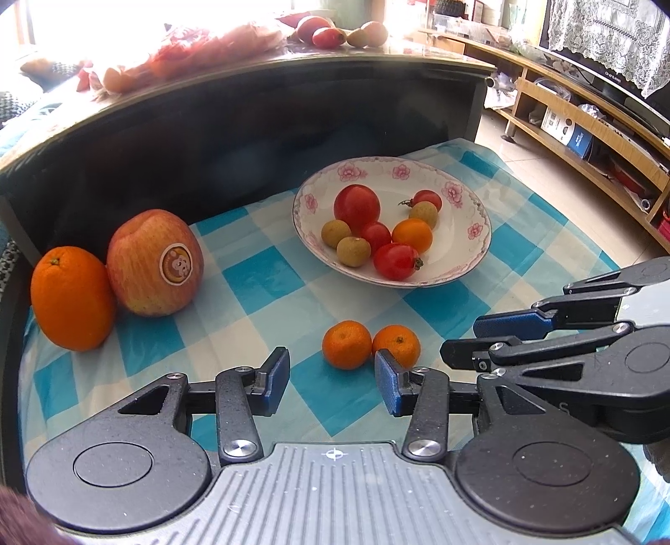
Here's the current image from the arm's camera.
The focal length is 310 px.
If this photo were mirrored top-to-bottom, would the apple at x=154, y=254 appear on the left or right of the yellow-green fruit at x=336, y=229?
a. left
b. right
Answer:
a. left
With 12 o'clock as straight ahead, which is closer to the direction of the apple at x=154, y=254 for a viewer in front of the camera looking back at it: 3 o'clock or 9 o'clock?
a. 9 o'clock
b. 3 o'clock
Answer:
b. 3 o'clock
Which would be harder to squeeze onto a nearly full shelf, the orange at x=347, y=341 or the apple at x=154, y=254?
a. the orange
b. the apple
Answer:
b. the apple
